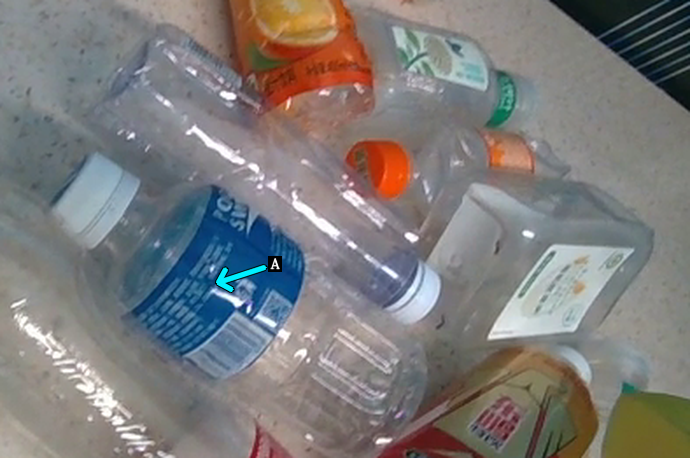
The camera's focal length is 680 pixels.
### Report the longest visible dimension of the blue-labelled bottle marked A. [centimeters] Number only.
16

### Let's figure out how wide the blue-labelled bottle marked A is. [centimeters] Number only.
6

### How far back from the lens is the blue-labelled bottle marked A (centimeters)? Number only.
23

